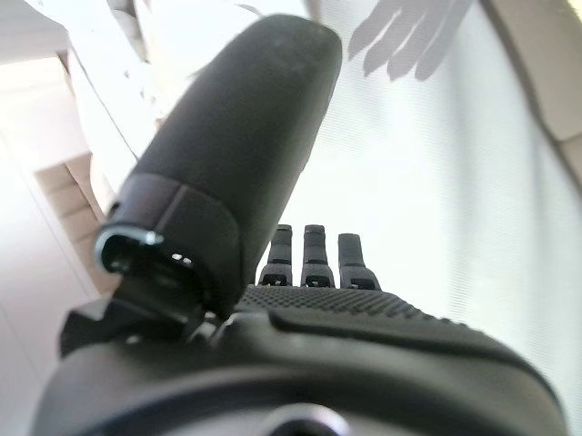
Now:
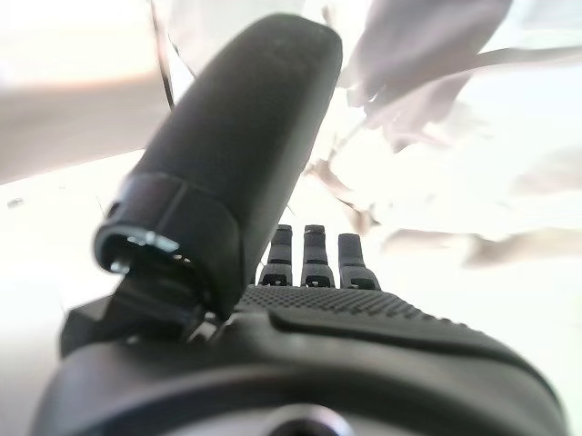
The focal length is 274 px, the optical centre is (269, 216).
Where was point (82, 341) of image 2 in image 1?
on the gripper
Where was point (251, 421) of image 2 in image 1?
on the gripper
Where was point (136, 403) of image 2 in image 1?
on the gripper
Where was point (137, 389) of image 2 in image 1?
on the gripper
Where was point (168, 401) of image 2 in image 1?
on the gripper
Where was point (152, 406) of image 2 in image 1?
on the gripper
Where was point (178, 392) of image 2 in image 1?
on the gripper
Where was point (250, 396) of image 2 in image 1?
on the gripper
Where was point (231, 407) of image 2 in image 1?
on the gripper
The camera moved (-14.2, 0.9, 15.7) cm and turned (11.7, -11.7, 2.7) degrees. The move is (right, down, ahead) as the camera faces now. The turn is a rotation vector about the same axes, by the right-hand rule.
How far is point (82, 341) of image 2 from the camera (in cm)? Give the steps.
Same point in image 1: it moves with the camera, so can't triangulate
Depth by eye ~ 5.3 cm
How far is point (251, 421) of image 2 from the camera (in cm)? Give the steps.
Same point in image 1: it moves with the camera, so can't triangulate
Depth by eye ~ 4.4 cm
